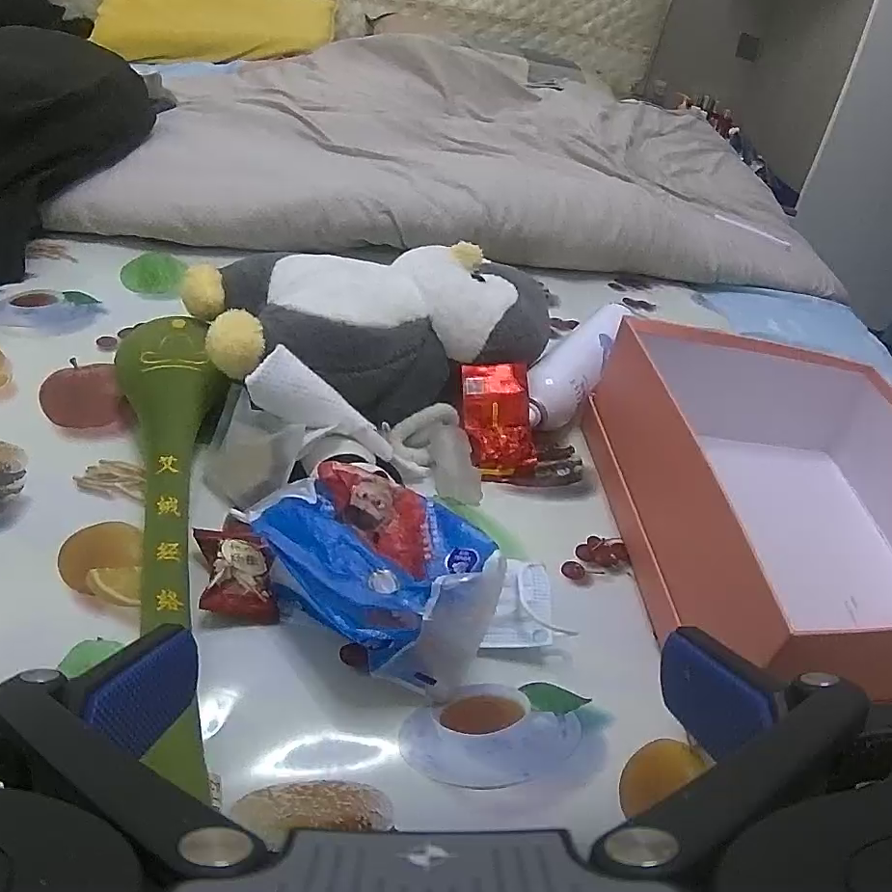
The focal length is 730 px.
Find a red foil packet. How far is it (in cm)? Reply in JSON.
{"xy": [494, 391], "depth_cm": 60.2}
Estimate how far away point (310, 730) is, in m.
0.39
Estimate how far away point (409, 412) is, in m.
0.59
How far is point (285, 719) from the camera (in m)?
0.39
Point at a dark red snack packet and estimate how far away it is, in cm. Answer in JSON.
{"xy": [237, 557], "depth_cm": 44.3}
